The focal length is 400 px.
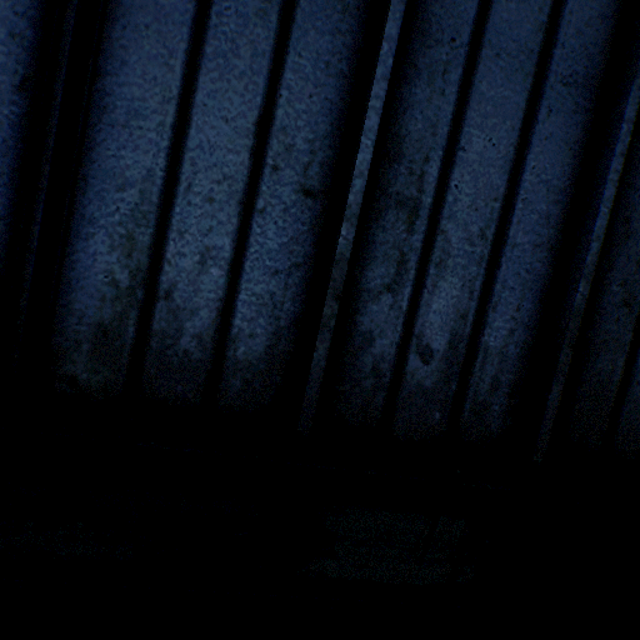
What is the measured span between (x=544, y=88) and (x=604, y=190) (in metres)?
0.67

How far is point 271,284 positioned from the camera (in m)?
2.09

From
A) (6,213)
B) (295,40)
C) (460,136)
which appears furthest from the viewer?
(460,136)

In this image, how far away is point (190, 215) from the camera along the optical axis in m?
1.96

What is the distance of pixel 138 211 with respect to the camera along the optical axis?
1.91 metres

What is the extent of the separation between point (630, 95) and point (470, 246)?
1.19 m

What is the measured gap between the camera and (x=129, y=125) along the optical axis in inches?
72.4

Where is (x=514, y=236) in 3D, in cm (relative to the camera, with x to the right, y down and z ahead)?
(112, -49, 233)

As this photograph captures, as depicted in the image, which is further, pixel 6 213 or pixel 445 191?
pixel 445 191

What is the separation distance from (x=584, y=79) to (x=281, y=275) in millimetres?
2060

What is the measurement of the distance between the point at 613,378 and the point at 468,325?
108 cm

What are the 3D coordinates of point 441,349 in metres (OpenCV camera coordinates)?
(0.70, 0.17, 2.35)

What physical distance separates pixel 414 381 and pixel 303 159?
1.38 m

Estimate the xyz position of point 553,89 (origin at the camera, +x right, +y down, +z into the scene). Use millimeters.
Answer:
(1311, -1304, 2236)

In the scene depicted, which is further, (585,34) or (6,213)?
(585,34)

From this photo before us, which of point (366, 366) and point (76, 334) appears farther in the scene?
point (366, 366)

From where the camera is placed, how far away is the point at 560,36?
2.20 meters

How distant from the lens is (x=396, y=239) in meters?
2.19

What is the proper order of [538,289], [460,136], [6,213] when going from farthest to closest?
1. [538,289]
2. [460,136]
3. [6,213]

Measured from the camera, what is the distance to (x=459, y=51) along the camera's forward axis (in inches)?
82.5

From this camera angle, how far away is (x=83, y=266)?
190 centimetres

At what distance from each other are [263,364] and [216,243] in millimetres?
683

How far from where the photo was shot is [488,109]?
2179 mm
